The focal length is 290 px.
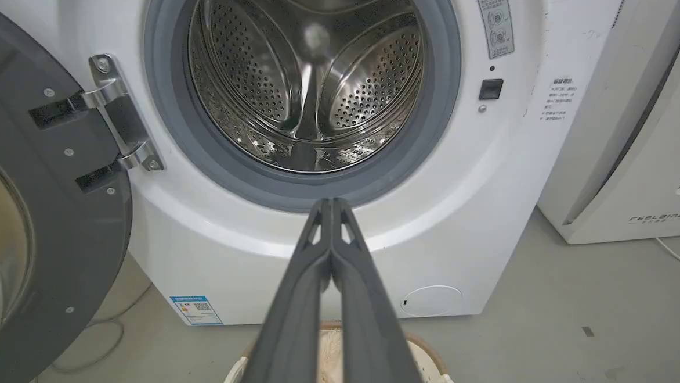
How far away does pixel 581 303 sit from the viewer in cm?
60.4

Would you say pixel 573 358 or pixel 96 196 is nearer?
pixel 96 196

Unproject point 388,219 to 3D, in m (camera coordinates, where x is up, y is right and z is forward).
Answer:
(-0.043, 0.072, 0.427)

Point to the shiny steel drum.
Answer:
(311, 74)

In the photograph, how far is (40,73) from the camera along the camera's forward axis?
0.23 m

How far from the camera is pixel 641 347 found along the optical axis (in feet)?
1.70

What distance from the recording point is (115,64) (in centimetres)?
28.3

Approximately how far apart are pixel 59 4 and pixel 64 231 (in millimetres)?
222

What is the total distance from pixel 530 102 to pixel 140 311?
853 millimetres

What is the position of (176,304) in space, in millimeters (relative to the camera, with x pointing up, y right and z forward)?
(-217, -313, 532)

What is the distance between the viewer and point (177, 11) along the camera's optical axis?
0.848ft

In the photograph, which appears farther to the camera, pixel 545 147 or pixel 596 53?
pixel 545 147

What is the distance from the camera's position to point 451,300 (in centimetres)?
53.7

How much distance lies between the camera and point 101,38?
270mm

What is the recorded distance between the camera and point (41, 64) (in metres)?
0.23

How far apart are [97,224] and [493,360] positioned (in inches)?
26.27

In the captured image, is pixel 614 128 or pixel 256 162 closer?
pixel 256 162

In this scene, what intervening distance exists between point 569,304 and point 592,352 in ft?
0.33
